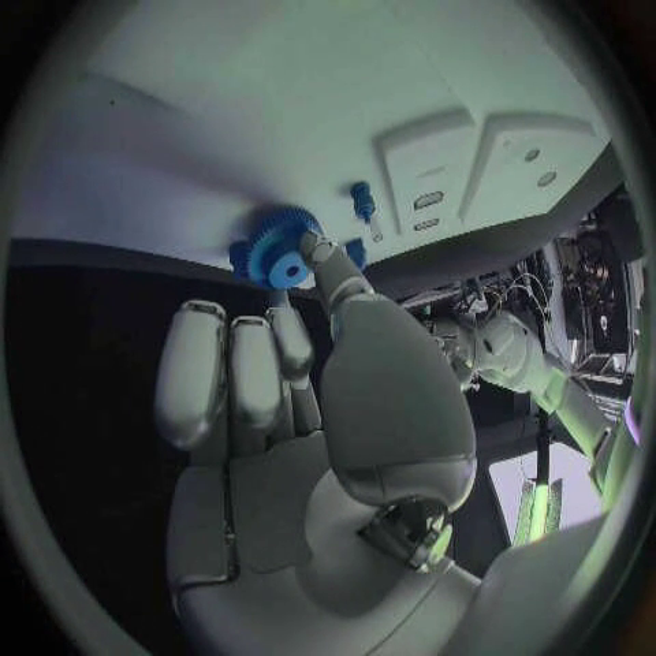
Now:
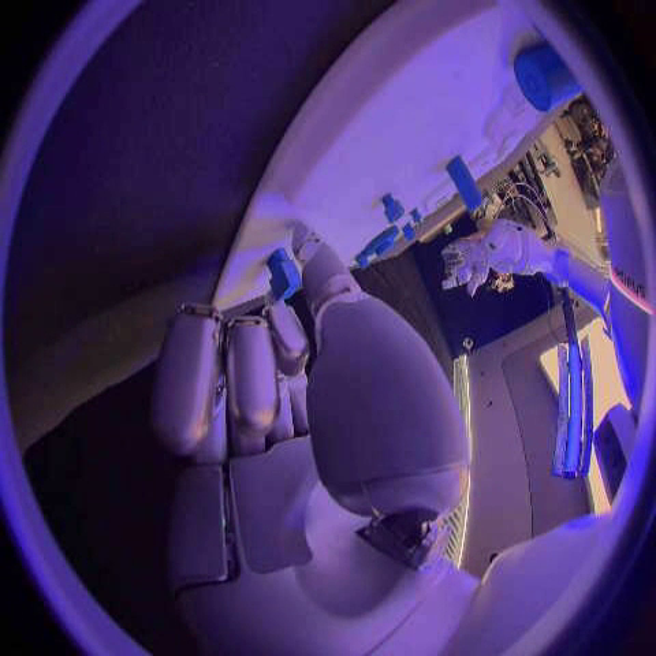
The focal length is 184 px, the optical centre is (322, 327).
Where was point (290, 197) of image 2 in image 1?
moved
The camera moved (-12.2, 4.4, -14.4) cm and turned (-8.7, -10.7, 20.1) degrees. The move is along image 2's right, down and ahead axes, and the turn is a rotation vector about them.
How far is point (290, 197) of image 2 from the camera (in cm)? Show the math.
Match in image 1: it moved, so can't triangulate
Depth by eye: about 6.6 cm
